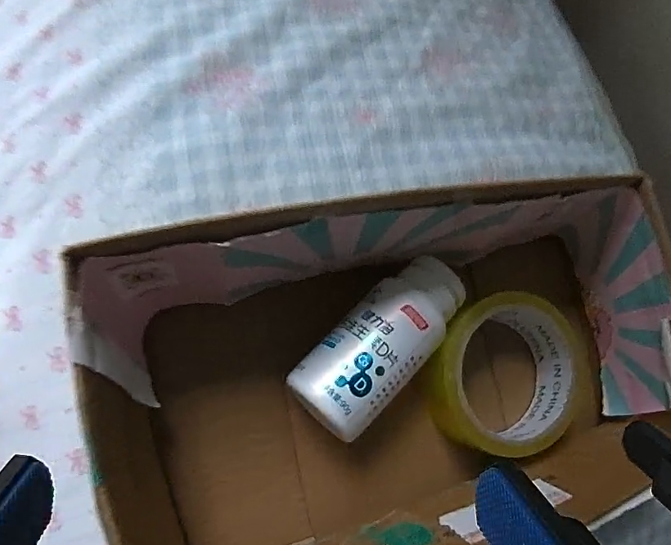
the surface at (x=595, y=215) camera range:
0.298 m
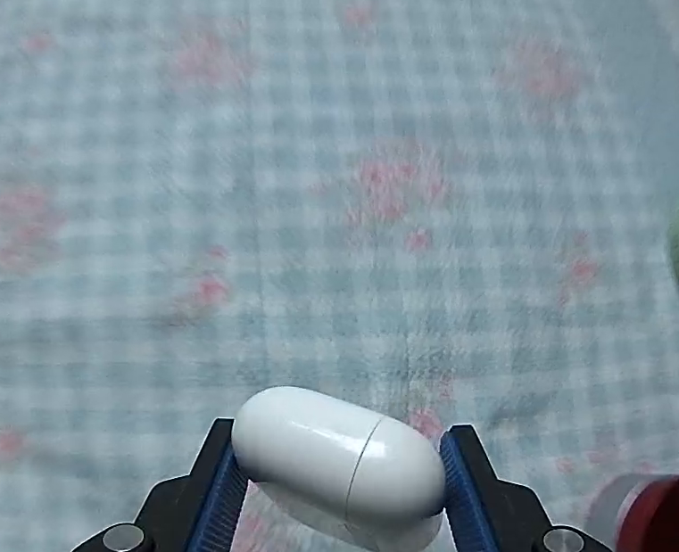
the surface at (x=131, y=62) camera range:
0.241 m
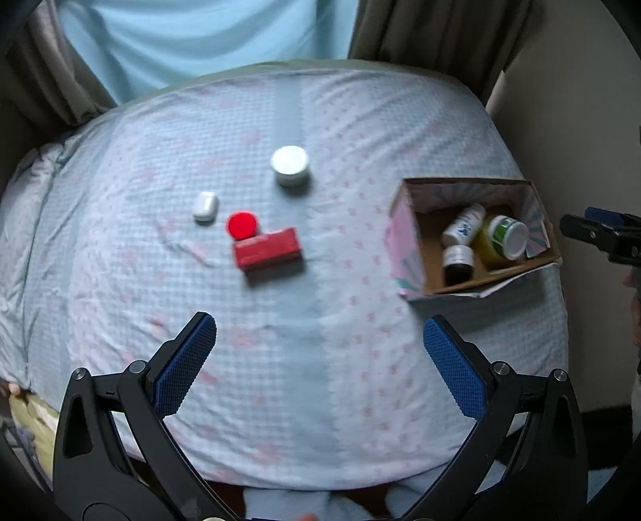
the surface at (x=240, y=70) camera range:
0.590 m
